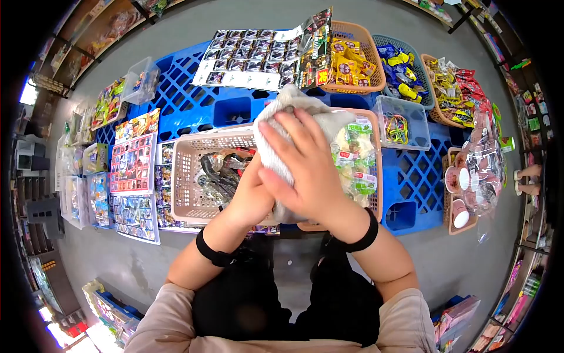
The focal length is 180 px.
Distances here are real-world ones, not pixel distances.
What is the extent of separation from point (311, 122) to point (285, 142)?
45 mm

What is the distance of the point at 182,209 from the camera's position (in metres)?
0.502

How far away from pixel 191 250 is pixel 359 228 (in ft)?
0.834

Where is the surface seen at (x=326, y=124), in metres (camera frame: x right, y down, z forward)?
(0.054, -0.073, 0.216)

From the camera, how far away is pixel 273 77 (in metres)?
0.553

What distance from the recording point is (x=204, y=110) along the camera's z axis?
0.572 metres

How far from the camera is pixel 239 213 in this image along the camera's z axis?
0.737ft

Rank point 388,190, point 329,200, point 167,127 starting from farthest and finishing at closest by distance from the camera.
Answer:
1. point 167,127
2. point 388,190
3. point 329,200

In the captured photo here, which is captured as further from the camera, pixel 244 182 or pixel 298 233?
pixel 298 233

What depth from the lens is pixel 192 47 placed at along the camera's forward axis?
1.840 ft

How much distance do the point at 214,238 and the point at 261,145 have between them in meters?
0.148

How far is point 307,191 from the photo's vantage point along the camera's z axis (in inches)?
7.97

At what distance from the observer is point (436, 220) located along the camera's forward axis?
510 millimetres

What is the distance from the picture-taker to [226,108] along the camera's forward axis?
581 millimetres

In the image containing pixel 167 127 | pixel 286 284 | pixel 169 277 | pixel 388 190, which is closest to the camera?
pixel 169 277

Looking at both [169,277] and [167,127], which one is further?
[167,127]

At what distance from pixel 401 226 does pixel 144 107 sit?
1.204m

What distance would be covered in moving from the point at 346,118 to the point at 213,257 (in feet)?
0.928

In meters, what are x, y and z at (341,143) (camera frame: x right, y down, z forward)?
(0.156, -0.105, 0.456)

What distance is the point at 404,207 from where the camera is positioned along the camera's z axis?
0.599 metres

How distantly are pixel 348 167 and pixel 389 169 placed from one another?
0.627ft

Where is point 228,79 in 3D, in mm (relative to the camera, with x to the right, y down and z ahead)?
(-200, -377, 559)

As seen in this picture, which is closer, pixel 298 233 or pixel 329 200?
pixel 329 200
